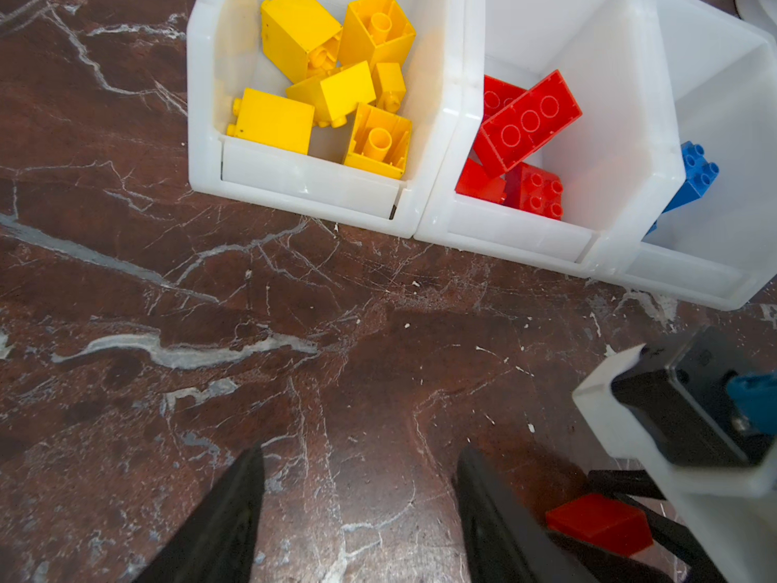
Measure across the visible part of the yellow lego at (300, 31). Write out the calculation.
True size ≈ 4.4 cm
Opposite edges: (271, 61), (324, 8)
Apparent size = √((324 − 271)² + (61 − 8)²) = 75 px
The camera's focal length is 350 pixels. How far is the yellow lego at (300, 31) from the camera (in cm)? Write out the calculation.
Distance = focal length × true size / apparent size = 350 × 4.4 / 75 = 20.5 cm
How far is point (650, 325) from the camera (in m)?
0.259
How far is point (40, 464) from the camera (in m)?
0.156
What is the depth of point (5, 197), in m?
0.178
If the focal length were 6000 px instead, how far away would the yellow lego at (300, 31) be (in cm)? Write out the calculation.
Distance = focal length × true size / apparent size = 6000 × 4.4 / 75 = 352.0 cm
